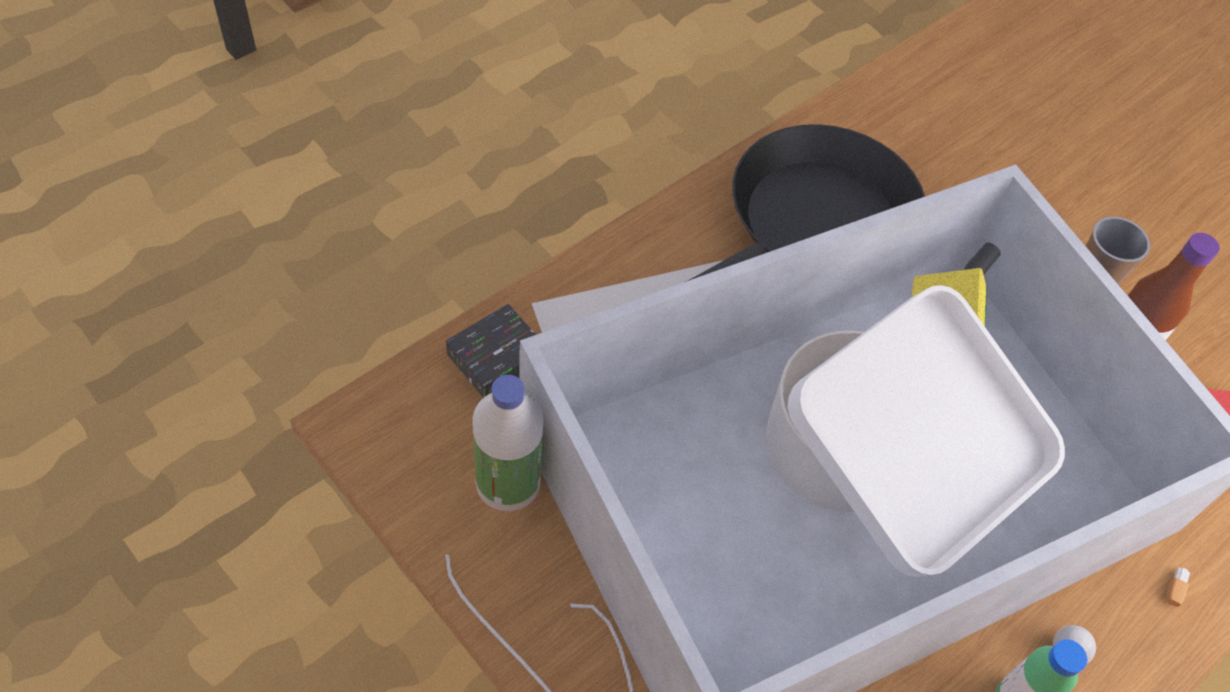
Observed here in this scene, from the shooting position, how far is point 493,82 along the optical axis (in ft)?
7.96

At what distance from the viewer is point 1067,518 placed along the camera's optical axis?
1.27 meters

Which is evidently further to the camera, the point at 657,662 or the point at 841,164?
the point at 841,164

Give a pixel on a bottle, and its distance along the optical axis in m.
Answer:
(1047, 669), 1.063 m

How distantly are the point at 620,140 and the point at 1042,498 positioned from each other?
51.45 inches

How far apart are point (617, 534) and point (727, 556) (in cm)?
20.8

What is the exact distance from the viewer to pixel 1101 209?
152.2 centimetres

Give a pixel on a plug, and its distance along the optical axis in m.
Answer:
(1178, 587), 1.224 m

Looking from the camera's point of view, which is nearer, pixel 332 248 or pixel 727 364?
pixel 727 364

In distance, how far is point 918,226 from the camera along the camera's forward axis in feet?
4.27

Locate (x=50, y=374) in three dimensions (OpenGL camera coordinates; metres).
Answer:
(-0.942, -0.048, -1.977)

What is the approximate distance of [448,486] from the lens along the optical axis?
1239 mm

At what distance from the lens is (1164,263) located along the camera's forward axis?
1.48 metres

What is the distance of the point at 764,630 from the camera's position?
1.18 m

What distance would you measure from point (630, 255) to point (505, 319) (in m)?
0.19

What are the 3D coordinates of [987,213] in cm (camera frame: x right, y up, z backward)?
(42.7, 15.1, -135.7)

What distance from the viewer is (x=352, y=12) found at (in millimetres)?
2506

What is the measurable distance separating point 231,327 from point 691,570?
115.8 cm

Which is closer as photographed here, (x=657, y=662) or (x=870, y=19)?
(x=657, y=662)
